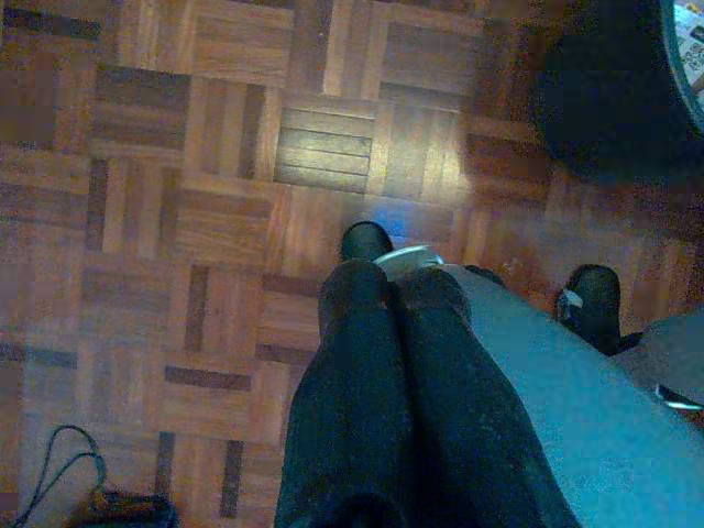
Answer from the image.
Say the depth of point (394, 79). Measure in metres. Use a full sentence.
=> From where the picture was taken, point (394, 79) is about 0.588 m away.
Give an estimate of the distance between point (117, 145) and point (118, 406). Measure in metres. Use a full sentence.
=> The real-world distance between point (117, 145) and point (118, 406) is approximately 0.366 m.
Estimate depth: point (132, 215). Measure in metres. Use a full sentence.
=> The z-distance from the camera to point (132, 215) is 0.603 m.
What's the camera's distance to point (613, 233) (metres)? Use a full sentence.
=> Measured from the camera, point (613, 233) is 0.617 m away.
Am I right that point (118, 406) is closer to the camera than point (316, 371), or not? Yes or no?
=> No.
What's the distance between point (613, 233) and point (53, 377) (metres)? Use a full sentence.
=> Measured in 3D, the distance from point (613, 233) to point (53, 377) is 0.818 m.
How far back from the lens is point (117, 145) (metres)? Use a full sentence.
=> The camera is separated from point (117, 145) by 0.592 m.
